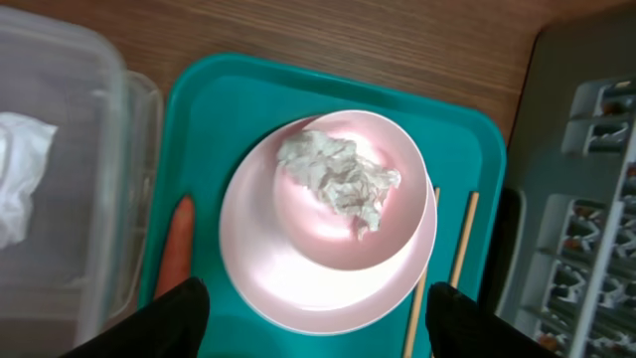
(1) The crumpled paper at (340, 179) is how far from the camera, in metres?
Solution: roughly 0.241 m
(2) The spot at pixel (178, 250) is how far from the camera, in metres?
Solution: roughly 0.246 m
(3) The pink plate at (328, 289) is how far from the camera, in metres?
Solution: roughly 0.291 m
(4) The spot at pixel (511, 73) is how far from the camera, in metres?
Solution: roughly 0.320 m
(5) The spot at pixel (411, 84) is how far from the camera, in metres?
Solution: roughly 0.296 m
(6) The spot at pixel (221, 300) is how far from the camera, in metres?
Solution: roughly 0.276 m
